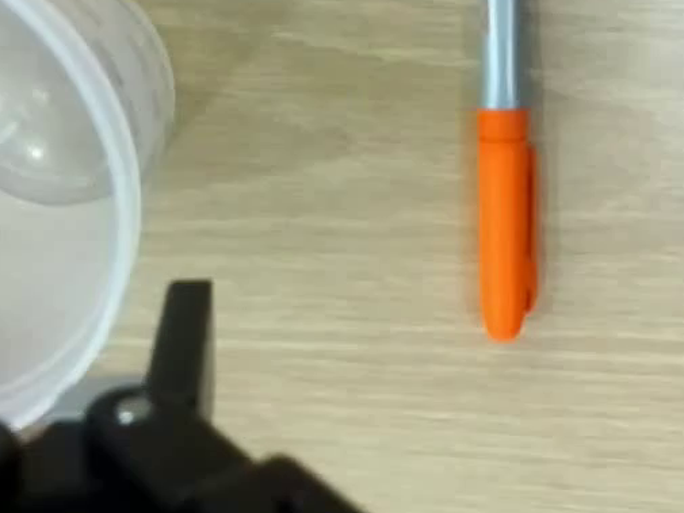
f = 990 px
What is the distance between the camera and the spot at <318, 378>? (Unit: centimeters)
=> 29.3 cm.
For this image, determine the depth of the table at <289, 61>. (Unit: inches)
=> 10.2 in.
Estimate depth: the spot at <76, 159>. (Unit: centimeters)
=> 26.5 cm.
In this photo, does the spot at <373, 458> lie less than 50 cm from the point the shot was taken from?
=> Yes.
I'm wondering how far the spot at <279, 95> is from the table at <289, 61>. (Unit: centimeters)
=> 0.9 cm.
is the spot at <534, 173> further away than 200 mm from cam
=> Yes.
